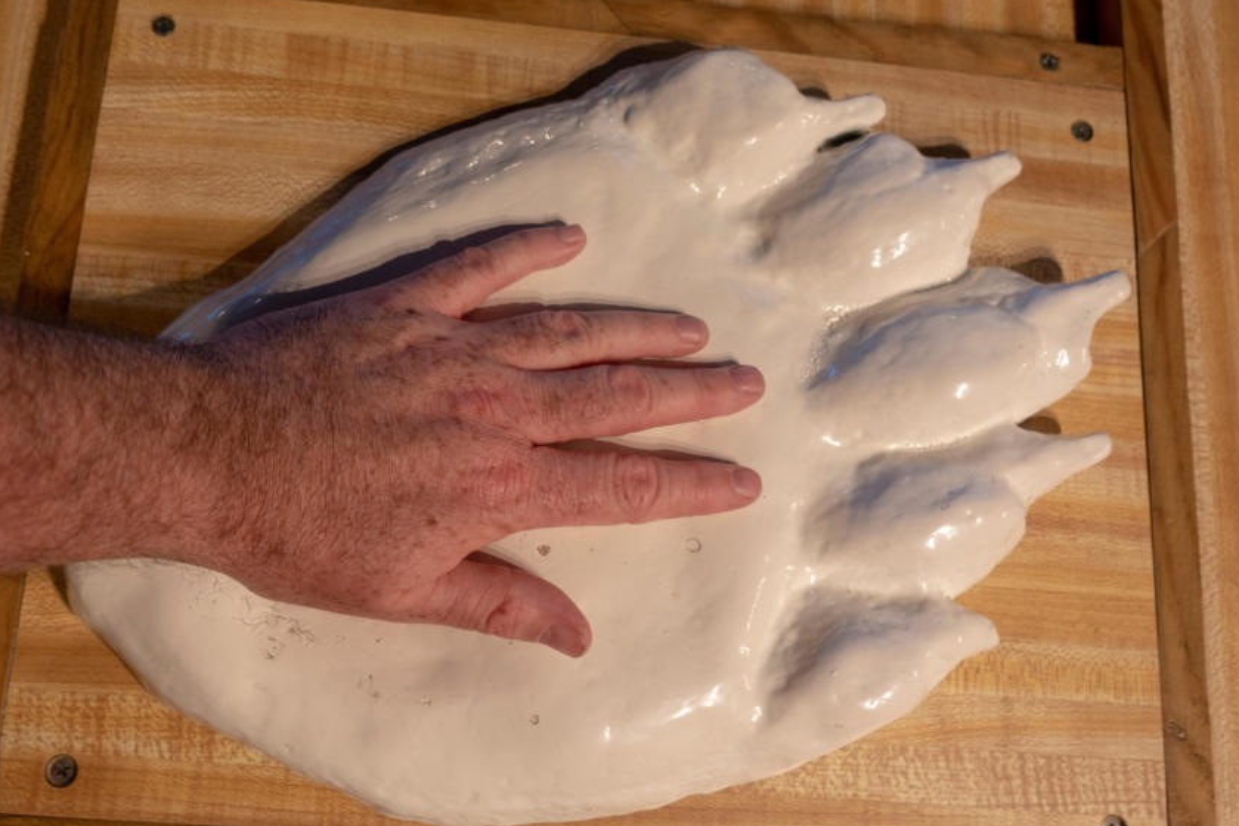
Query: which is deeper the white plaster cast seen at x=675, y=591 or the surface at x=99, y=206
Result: The surface at x=99, y=206.
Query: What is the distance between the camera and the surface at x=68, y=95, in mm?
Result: About 521 mm.
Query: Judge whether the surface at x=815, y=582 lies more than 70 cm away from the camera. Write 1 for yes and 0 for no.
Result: 0
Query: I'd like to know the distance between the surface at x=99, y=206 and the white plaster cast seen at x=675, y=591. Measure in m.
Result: About 0.258 m.
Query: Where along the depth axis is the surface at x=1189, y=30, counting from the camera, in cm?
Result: About 59.6 cm.
